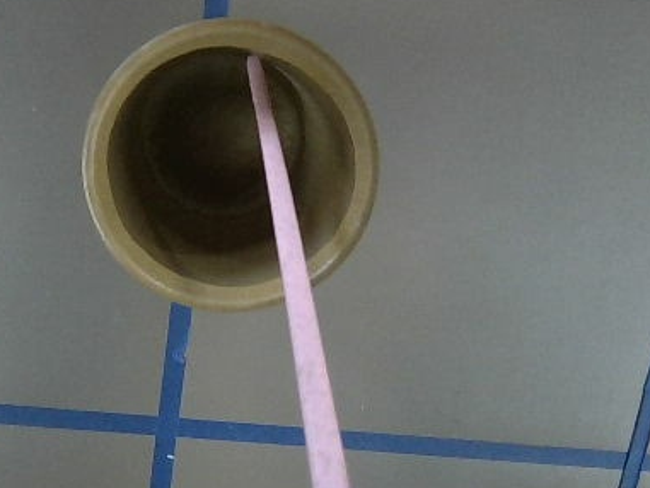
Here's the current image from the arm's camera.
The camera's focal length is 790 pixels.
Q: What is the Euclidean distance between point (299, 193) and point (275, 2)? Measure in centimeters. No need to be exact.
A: 11 centimeters
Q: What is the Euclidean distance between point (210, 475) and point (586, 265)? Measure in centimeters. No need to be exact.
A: 21 centimeters
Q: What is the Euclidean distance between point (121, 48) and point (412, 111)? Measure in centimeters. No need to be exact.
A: 13 centimeters
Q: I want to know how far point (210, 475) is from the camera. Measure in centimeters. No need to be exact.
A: 38 centimeters
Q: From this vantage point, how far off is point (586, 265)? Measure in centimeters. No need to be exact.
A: 38 centimeters
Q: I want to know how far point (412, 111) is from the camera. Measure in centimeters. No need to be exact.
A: 35 centimeters
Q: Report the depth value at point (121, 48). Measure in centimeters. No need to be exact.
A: 33 centimeters
